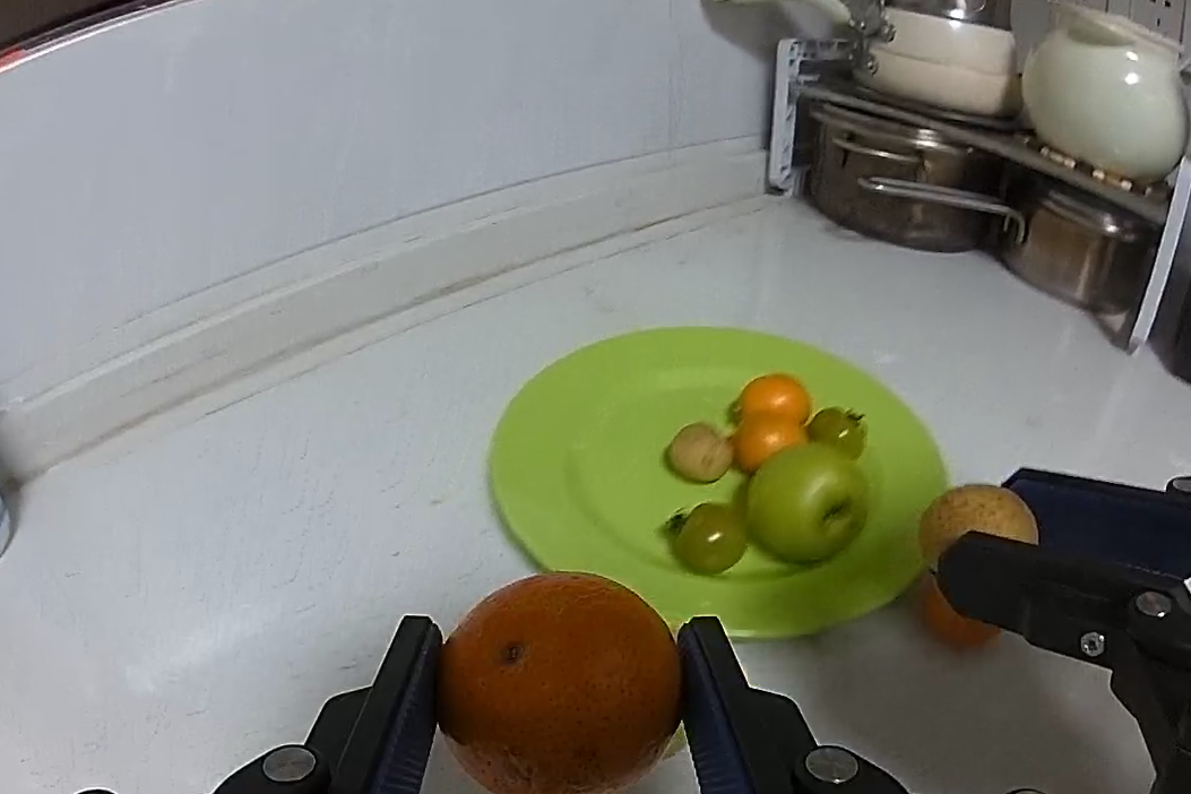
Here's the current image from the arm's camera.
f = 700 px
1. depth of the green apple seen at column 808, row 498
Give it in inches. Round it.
10
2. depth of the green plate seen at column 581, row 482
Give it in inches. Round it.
13
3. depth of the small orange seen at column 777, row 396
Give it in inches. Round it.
13
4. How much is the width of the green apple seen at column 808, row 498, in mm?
50
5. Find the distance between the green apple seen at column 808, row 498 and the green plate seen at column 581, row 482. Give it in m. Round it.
0.11
